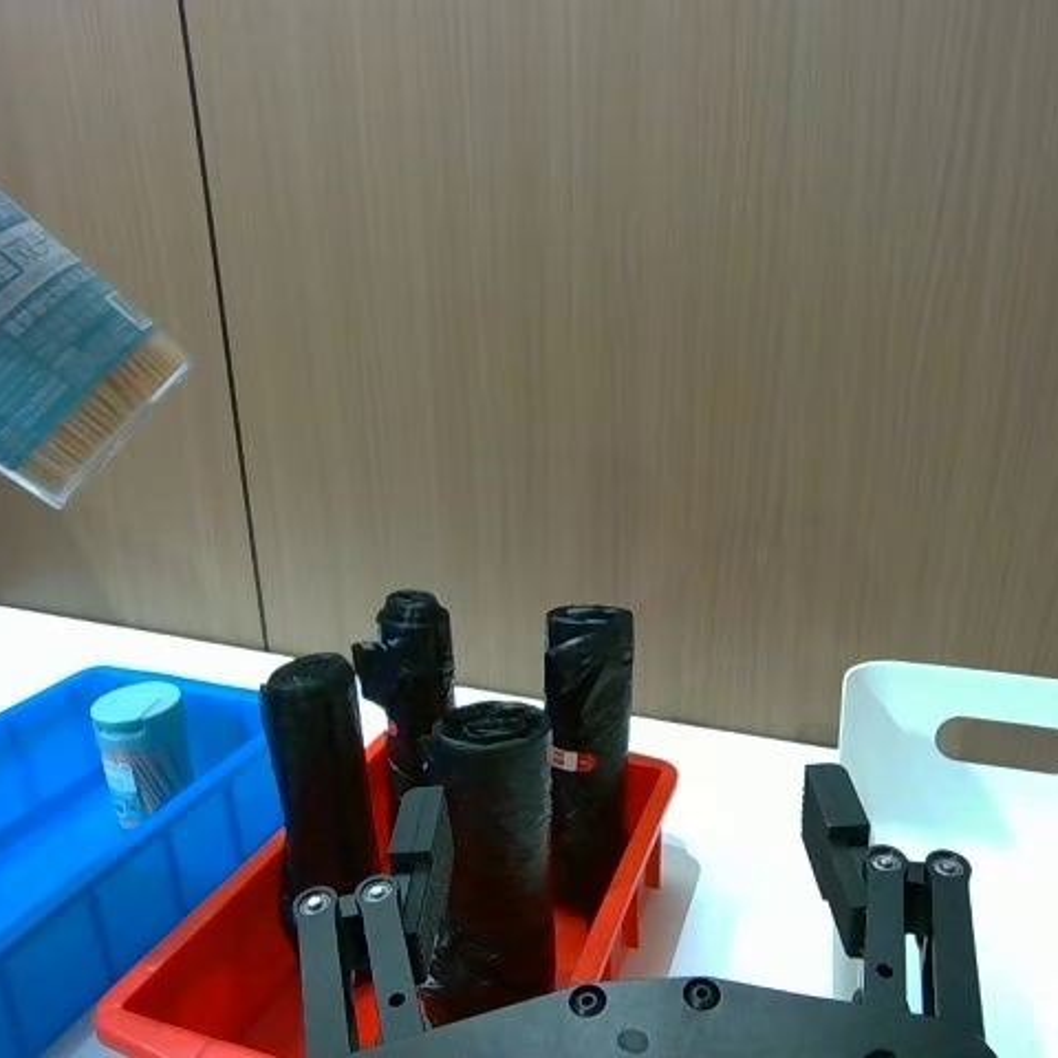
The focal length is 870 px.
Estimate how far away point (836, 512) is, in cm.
57.4
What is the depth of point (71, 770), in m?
0.55
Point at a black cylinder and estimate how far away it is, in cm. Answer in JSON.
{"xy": [589, 638], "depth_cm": 42.6}
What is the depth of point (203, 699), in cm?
53.8
